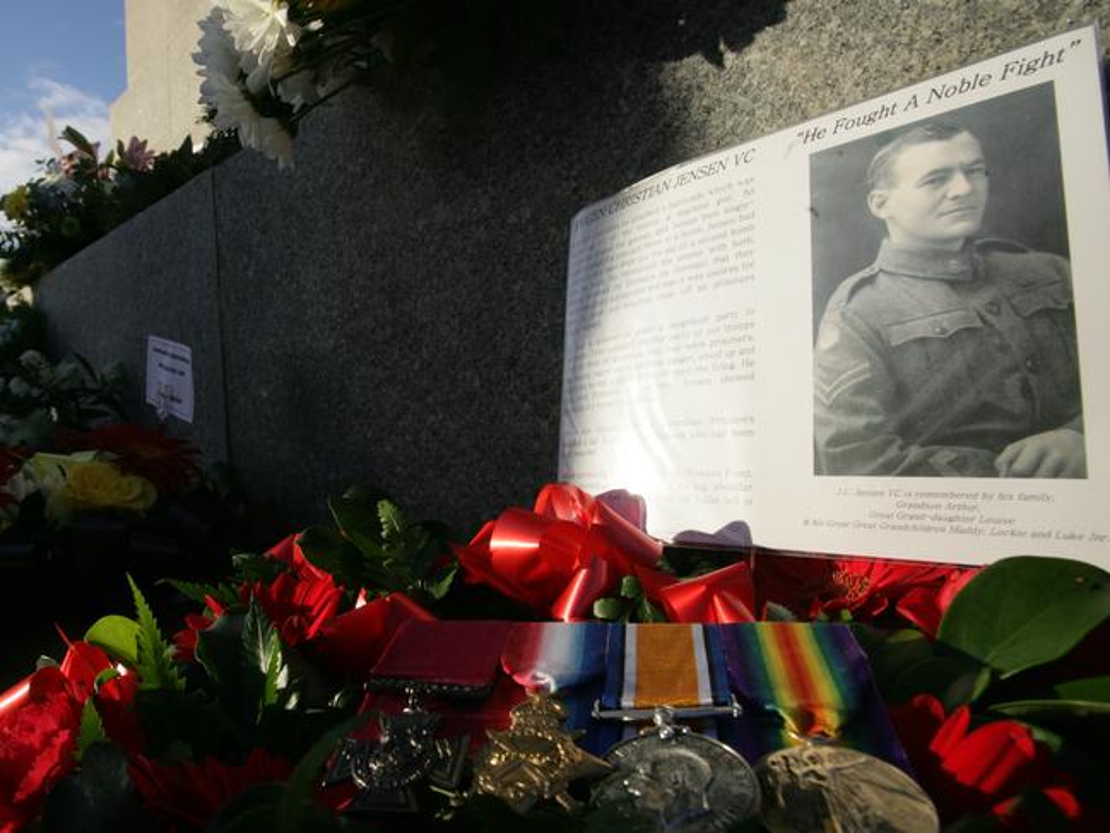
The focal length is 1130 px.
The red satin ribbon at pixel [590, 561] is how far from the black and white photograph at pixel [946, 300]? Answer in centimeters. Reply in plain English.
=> Straight-line distance, the black and white photograph at pixel [946, 300] to the red satin ribbon at pixel [590, 561]: 16.2cm.
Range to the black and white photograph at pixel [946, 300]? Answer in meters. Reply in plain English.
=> The z-distance from the camera to the black and white photograph at pixel [946, 300] is 0.410m.
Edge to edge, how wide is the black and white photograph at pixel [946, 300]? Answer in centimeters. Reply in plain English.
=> The black and white photograph at pixel [946, 300] is roughly 9.4cm across.
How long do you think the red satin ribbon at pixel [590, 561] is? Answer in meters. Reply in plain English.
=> Measured along its longest side, the red satin ribbon at pixel [590, 561] is about 0.115m.
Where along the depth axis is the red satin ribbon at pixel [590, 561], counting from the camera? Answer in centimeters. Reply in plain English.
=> The distance from the camera to the red satin ribbon at pixel [590, 561] is 42.8cm.
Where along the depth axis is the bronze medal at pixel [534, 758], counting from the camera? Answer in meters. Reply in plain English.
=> The bronze medal at pixel [534, 758] sits 0.297m from the camera.
